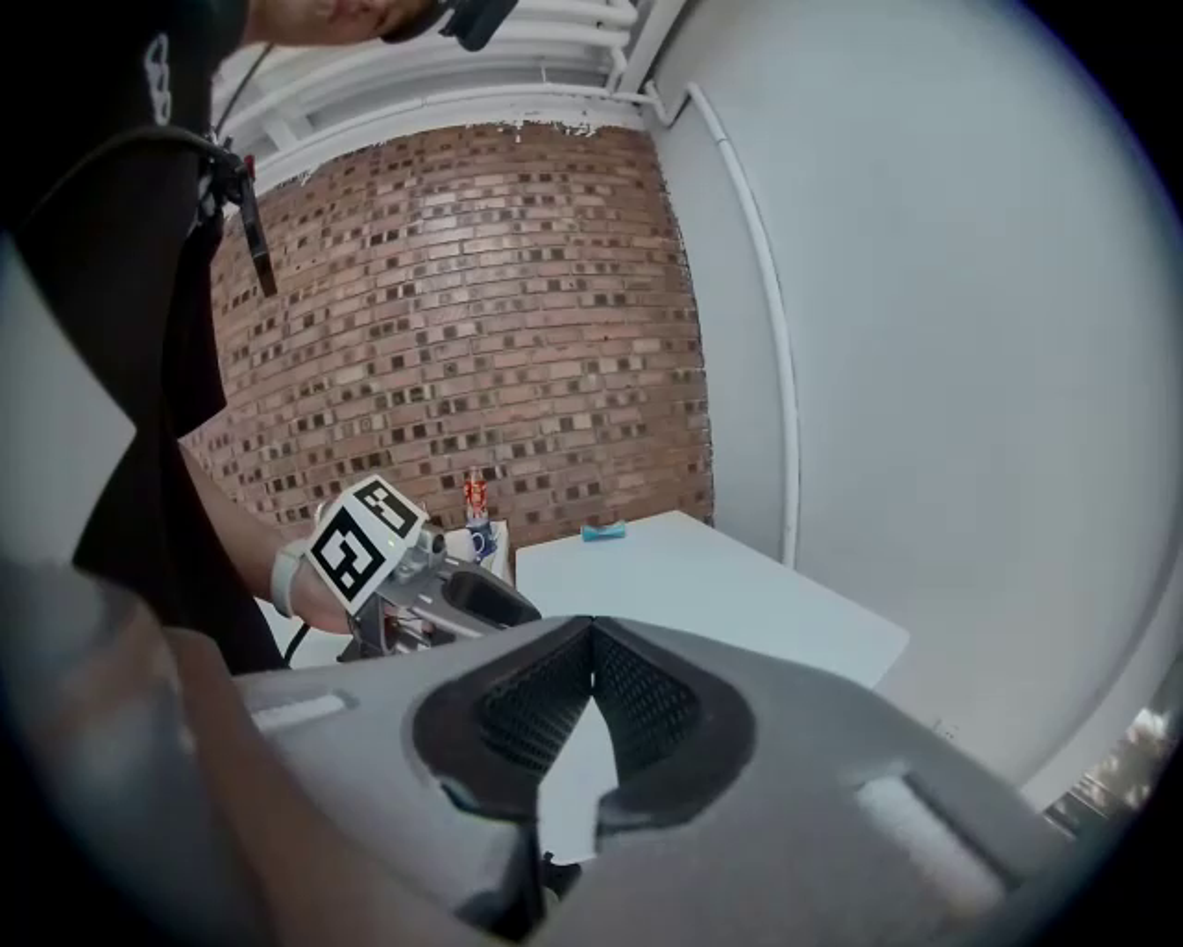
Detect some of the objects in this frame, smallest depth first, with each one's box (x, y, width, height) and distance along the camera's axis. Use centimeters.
1. red bottle: [464, 468, 24, 61], 80.0 cm
2. blue and white cup: [468, 522, 29, 40], 80.3 cm
3. blue object: [580, 520, 47, 22], 86.0 cm

